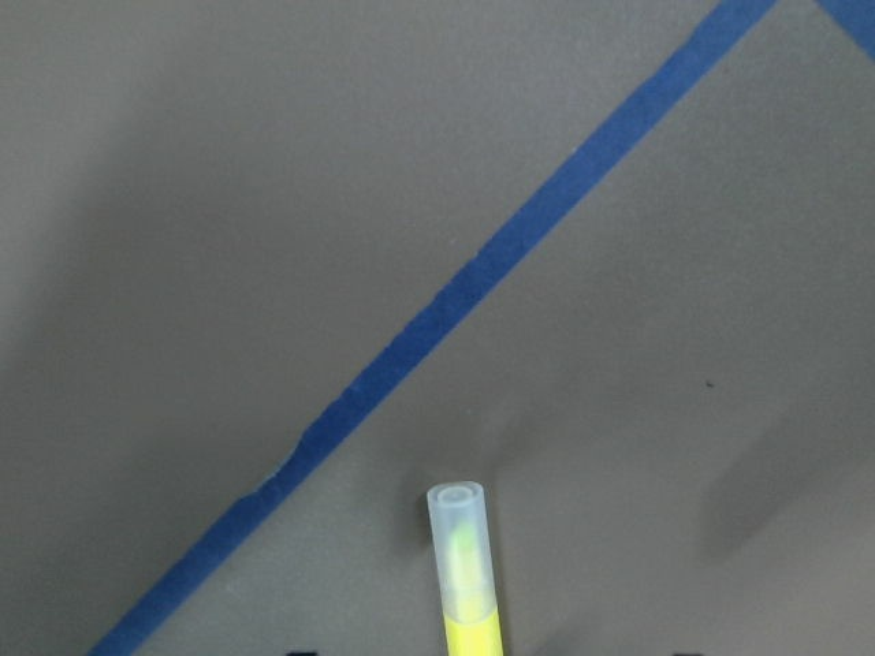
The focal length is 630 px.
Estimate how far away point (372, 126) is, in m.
0.167
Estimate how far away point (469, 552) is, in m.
0.174
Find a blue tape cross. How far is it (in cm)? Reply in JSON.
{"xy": [725, 26], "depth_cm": 15.8}
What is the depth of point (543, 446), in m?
0.178
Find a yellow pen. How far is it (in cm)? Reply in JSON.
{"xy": [457, 504], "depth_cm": 17.2}
